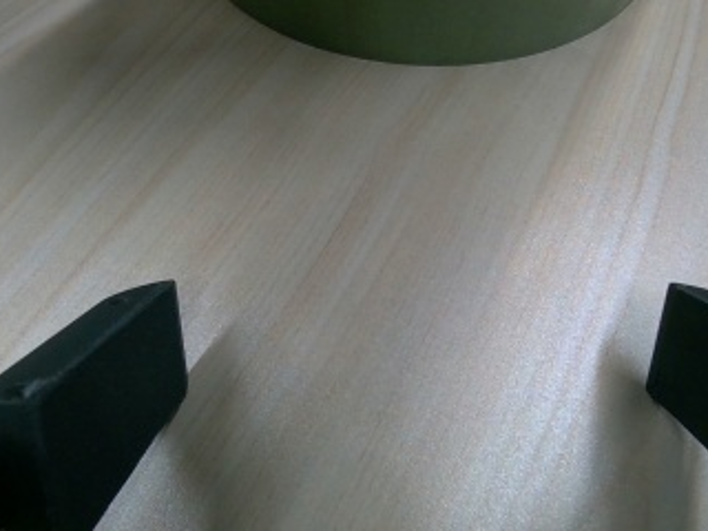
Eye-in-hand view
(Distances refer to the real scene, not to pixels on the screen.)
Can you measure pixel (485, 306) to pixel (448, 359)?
0.6 inches.
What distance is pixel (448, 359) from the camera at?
3.9 inches.
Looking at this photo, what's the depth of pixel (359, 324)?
4.1 inches.
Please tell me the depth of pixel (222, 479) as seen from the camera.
3.6 inches.
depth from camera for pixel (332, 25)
5.3 inches.
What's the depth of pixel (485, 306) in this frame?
4.1 inches.
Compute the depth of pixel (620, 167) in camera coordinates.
4.8 inches.
